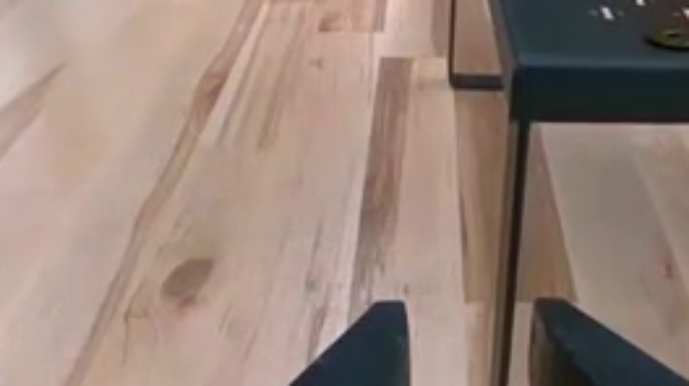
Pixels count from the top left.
farther from camera (point (163, 322) vs point (411, 58)): point (411, 58)
point (408, 3) z-depth: 23.7 inches
viewer distance to point (465, 92): 18.9 inches
point (413, 230) depth value: 14.5 inches
point (76, 290) z-depth: 13.5 inches
camera-to-point (74, 139) distance: 17.7 inches
distance between point (74, 139) and point (465, 92): 8.4 inches
